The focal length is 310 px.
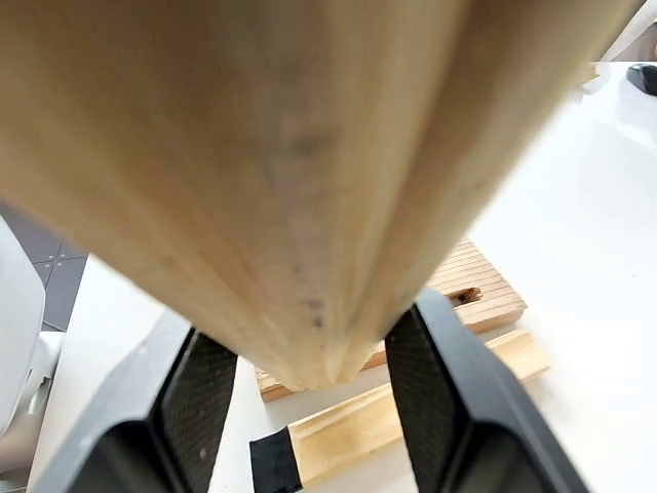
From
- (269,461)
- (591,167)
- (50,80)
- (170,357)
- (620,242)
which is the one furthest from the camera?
(591,167)

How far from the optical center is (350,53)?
33 mm

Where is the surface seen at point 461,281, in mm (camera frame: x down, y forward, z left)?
(16, 281, -125)

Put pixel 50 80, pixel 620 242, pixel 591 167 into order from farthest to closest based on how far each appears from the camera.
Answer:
pixel 591 167
pixel 620 242
pixel 50 80

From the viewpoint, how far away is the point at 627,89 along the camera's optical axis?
24.38 inches

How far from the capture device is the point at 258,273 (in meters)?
0.054

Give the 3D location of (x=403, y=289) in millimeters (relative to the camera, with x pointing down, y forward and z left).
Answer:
(5, 67, -18)

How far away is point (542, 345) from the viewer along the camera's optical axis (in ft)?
0.895

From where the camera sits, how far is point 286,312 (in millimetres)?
64

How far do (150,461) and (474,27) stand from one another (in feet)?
0.275

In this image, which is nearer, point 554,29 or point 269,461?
point 554,29

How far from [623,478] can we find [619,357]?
99 mm

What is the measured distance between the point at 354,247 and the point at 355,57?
2.7cm

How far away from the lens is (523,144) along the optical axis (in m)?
0.044

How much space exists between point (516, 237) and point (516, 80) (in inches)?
14.56

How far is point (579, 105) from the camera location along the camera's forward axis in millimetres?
562

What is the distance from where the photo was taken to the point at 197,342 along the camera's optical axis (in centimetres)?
6.8

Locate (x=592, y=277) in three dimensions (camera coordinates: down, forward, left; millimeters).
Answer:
(14, 319, -277)

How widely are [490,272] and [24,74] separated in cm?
31.8

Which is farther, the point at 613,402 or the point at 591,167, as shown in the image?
the point at 591,167

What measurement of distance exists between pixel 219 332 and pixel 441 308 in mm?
52

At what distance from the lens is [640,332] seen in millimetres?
282
